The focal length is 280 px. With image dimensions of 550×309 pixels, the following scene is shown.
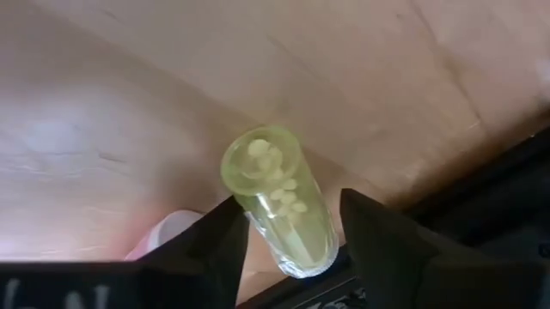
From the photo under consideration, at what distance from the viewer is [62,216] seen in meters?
0.096

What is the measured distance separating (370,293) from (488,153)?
3.65 inches

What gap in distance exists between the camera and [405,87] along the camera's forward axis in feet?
0.282

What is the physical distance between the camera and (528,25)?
7.9 centimetres

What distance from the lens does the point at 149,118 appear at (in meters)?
0.074

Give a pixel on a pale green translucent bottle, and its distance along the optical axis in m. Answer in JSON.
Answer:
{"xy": [277, 193], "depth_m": 0.085}

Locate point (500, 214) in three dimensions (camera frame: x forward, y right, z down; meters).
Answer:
(0.127, 0.104, 0.027)

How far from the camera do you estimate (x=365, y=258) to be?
89 millimetres

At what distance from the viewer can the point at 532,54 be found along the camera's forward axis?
88mm

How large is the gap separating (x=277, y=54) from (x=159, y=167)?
5.1cm

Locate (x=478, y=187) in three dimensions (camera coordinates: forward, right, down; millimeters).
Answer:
(132, 98, 15)

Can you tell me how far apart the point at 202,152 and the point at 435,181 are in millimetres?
115

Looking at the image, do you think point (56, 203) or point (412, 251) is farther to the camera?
point (56, 203)

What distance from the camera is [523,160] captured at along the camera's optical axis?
12.3cm

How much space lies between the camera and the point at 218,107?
7.6 cm

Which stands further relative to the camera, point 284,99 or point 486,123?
point 486,123

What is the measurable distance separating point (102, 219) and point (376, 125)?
0.342 feet

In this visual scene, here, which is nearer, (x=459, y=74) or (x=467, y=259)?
(x=467, y=259)
